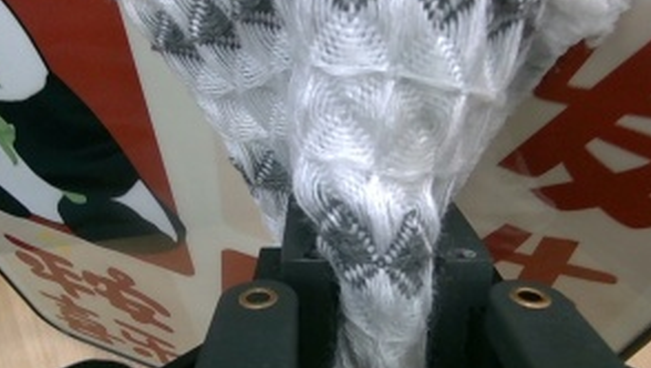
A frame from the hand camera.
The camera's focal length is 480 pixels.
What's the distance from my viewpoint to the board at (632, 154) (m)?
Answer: 0.097 meters.
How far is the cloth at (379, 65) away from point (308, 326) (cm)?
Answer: 4.3 centimeters.
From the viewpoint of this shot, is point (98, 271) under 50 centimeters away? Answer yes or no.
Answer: Yes.
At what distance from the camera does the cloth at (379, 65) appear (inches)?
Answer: 2.5 inches.
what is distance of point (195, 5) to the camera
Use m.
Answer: 0.078 meters.
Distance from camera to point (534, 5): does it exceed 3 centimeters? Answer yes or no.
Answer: Yes.
